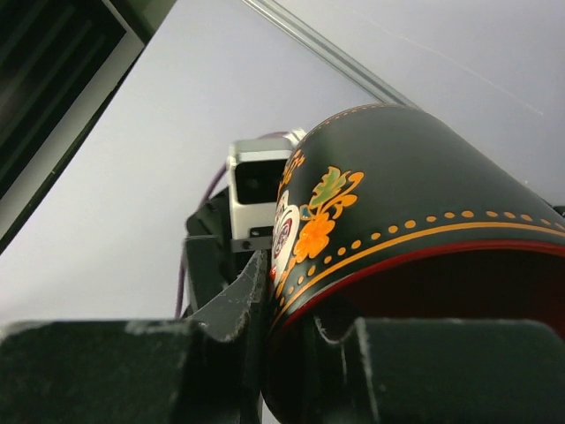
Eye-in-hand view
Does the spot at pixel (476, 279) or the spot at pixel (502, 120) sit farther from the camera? the spot at pixel (502, 120)
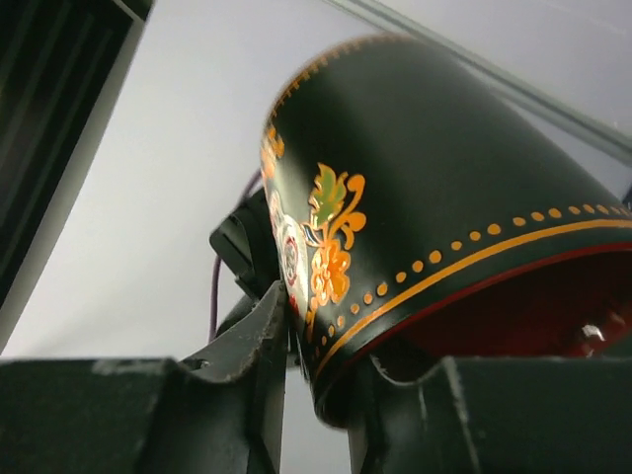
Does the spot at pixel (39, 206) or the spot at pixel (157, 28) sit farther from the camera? the spot at pixel (39, 206)
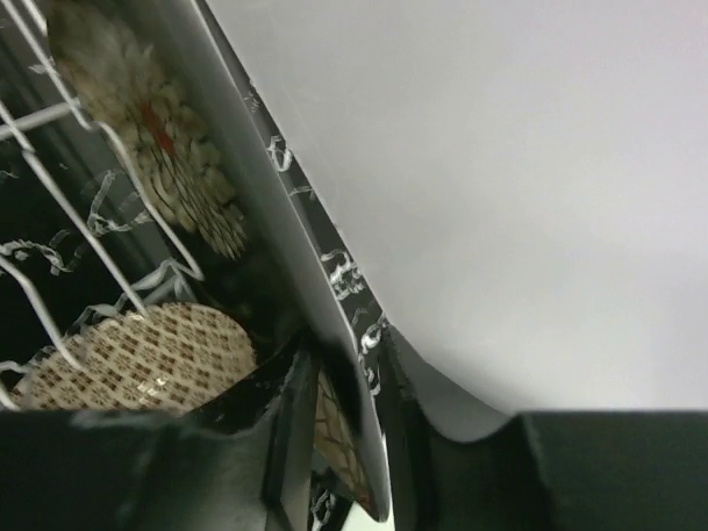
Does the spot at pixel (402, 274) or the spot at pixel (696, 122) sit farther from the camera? the spot at pixel (402, 274)
